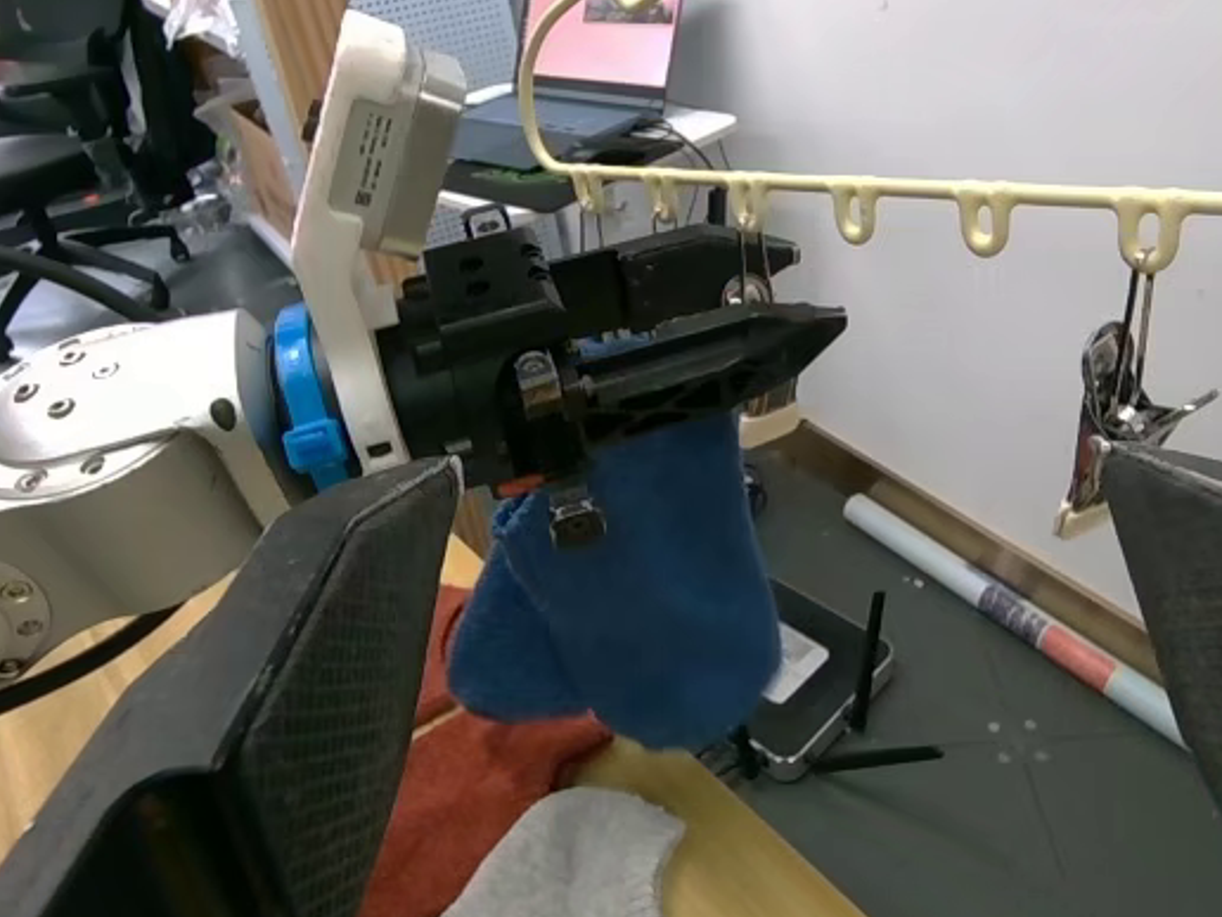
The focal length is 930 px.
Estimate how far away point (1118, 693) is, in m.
1.083
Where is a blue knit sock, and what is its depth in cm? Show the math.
Pixel: (657, 650)
Edges: (458, 633), (764, 569)
Span in pixels = sqrt((764 - 458)**2 + (633 - 569)**2) = 313 px
Physical span ~ 10.4 cm
Distance from the camera = focal length * physical span / span in pixels = 930 * 10.4 / 313 = 30.9 cm
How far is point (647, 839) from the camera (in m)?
0.348
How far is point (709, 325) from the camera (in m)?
0.226
